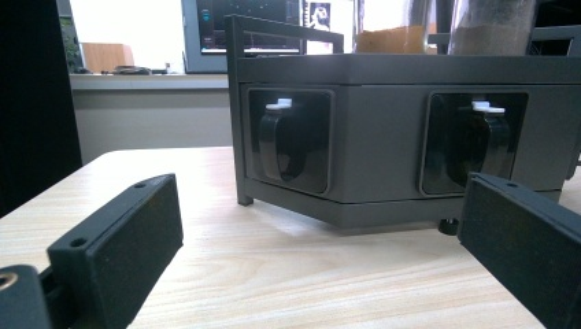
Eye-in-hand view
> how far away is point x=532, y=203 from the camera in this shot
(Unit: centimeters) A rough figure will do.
Point x=532, y=203 sits about 7 cm away.
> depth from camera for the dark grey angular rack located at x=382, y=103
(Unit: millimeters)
The depth is 184 mm.
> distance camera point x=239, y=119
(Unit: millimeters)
Point x=239, y=119 sits about 233 mm away.
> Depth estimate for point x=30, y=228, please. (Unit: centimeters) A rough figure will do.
23 cm or so.
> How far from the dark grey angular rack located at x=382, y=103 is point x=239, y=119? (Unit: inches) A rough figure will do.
About 4 in apart.
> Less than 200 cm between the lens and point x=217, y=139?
Yep
